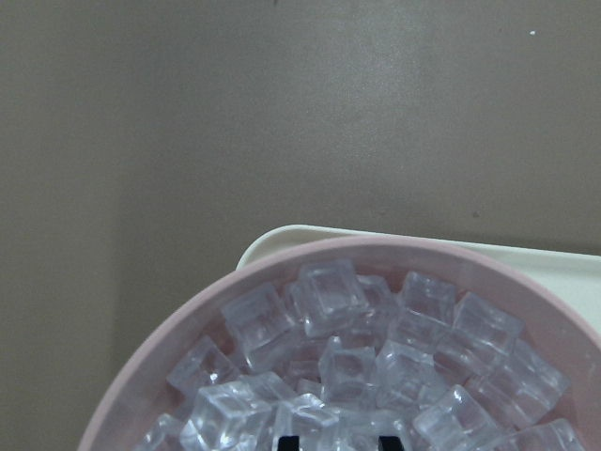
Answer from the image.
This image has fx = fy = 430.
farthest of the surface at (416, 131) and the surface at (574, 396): the surface at (416, 131)
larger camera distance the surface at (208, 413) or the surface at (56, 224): the surface at (56, 224)
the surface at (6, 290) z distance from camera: 0.233 m
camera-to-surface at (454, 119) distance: 0.260 m
